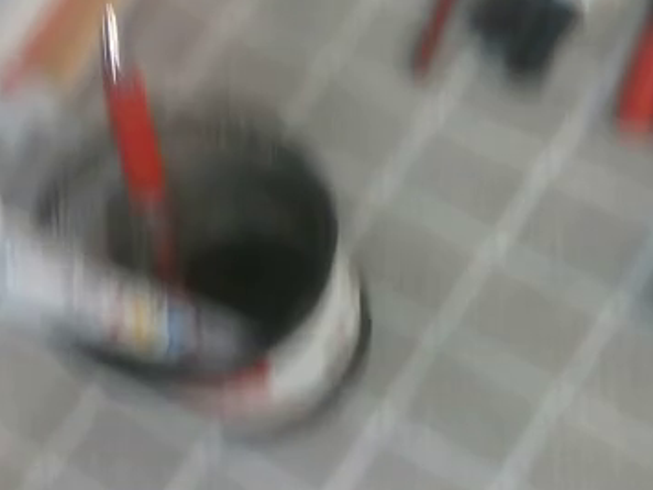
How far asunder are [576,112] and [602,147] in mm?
17

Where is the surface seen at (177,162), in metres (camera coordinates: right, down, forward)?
(-0.044, -0.024, 0.328)

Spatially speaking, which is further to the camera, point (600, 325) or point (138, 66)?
point (138, 66)

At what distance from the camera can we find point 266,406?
0.332m

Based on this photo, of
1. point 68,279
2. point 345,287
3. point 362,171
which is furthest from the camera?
point 362,171

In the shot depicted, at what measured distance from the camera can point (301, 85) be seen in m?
0.433

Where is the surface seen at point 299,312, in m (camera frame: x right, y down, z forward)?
(-0.007, 0.018, 0.297)

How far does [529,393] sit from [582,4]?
0.481 feet

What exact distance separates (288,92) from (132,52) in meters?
0.068

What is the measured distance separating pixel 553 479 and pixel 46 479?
17.8 cm

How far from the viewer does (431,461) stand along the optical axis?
1.227 ft

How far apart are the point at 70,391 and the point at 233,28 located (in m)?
0.157

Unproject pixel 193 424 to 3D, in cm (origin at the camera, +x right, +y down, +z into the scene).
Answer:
(-4.8, 6.4, 39.2)

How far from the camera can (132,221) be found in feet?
1.030

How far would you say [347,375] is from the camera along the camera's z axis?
1.153 ft

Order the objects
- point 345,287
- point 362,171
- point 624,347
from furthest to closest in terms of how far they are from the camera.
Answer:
point 362,171
point 624,347
point 345,287

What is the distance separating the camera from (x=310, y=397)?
0.341 m

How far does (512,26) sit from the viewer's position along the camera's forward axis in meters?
0.418

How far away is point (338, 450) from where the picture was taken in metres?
0.380

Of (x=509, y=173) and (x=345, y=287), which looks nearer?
(x=345, y=287)

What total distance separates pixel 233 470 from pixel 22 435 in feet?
0.265

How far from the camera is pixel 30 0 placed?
16.78 inches

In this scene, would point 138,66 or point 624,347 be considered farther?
point 138,66
